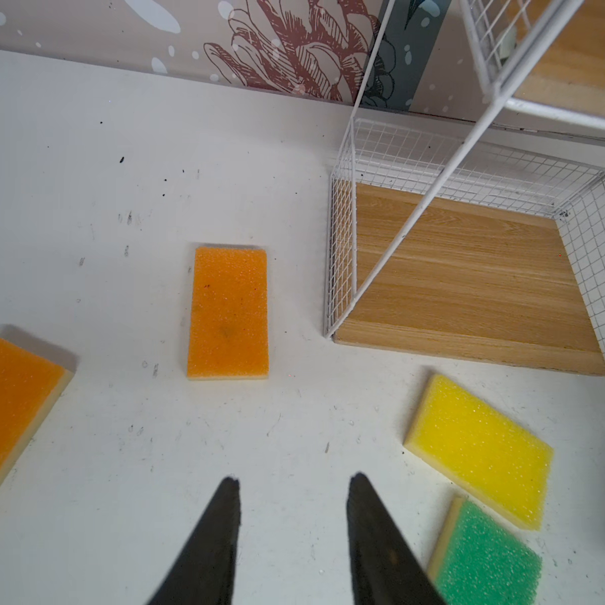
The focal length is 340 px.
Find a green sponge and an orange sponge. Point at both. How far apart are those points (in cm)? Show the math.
Green sponge: at (484, 570), depth ≈ 25.2 cm
Orange sponge: at (229, 305), depth ≈ 30.6 cm
Offset in the image plane ≈ 27.0 cm
Depth offset = 30.6 - 25.2 = 5.4 cm
Total distance = √(offset in the image plane² + depth offset²) = √(27.0² + 5.4²) = 27.5 cm
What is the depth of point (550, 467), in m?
0.31
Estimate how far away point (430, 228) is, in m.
0.39
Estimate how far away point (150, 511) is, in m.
0.25
